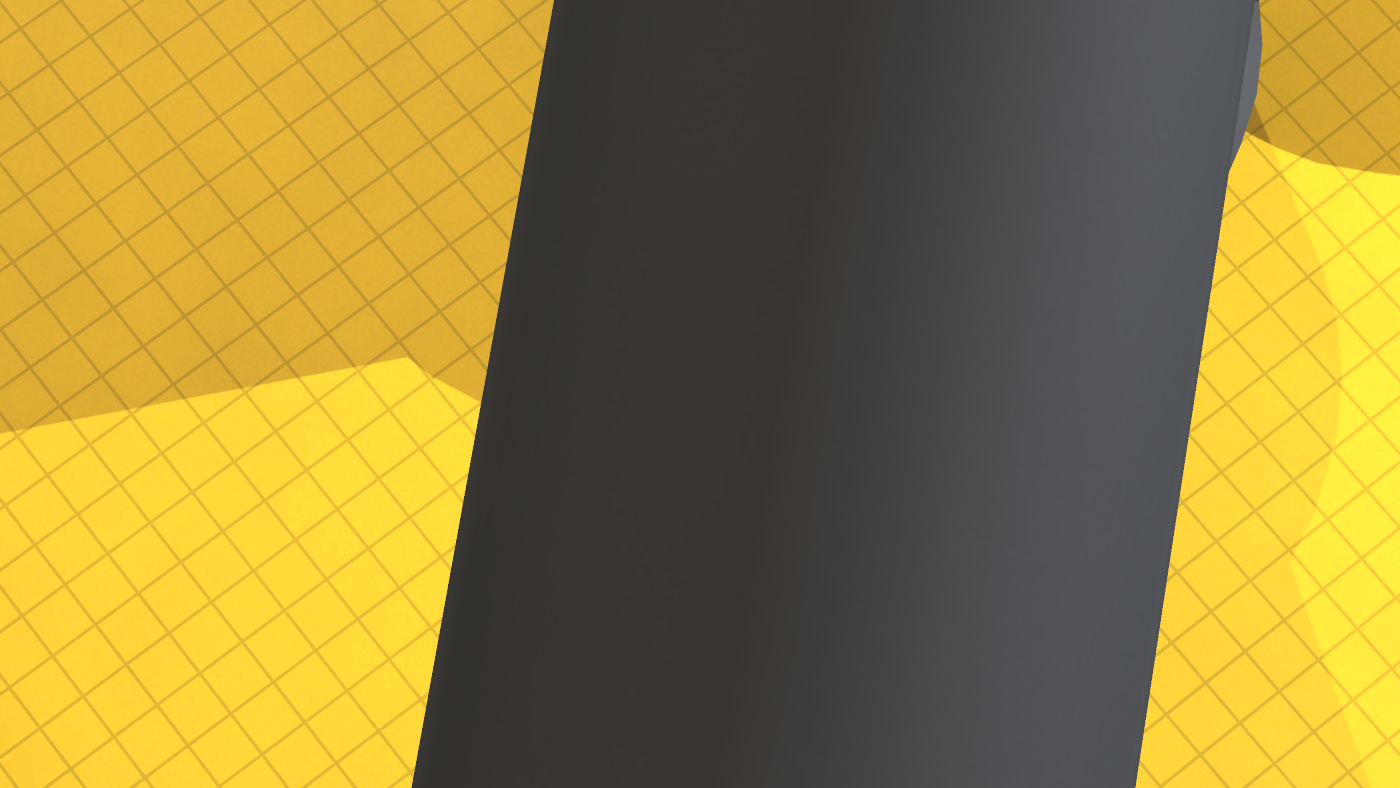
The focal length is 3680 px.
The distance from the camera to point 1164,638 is 25.6 inches.
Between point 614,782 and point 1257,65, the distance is 14.5 inches.
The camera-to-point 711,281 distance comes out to 12.4 inches.
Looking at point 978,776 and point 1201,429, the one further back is point 1201,429.
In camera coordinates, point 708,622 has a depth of 12.1 inches.
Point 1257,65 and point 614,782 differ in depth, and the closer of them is point 614,782.
